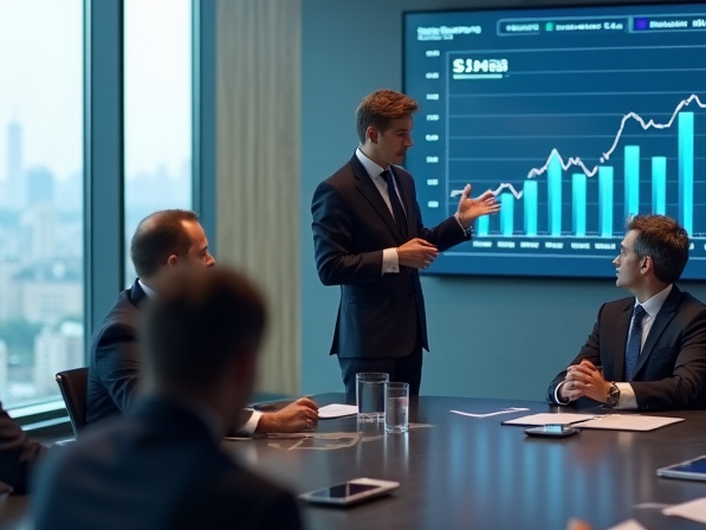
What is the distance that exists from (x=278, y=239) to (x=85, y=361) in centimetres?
129

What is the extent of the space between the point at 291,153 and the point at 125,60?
1060 mm

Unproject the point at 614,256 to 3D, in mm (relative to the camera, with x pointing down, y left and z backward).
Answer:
(-45, -1321, -7232)

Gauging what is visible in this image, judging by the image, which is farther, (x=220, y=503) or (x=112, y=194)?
(x=112, y=194)

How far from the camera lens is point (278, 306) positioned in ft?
27.8

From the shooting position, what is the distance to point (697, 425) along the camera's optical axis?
419 centimetres

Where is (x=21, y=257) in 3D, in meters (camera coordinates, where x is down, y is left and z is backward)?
(-0.04, 1.71, -7.62)

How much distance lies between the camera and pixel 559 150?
735cm

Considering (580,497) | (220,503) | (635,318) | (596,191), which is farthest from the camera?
(596,191)

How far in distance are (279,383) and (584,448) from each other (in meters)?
4.90

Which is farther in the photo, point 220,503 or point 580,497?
point 580,497

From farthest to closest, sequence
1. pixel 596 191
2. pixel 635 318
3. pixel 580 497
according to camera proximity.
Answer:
pixel 596 191 > pixel 635 318 > pixel 580 497

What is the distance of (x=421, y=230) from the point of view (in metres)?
5.86

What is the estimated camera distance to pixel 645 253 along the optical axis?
4.77 metres

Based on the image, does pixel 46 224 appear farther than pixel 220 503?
Yes

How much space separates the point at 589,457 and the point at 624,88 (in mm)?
3950

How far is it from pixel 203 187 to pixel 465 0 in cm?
207

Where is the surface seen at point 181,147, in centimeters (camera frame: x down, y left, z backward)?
(-70, 101, -863)

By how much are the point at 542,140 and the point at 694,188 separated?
0.83 metres

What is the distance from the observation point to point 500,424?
422 centimetres

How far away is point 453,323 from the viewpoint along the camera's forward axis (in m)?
7.70

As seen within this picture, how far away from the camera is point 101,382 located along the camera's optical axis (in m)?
4.06

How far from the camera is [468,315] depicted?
7.68 meters
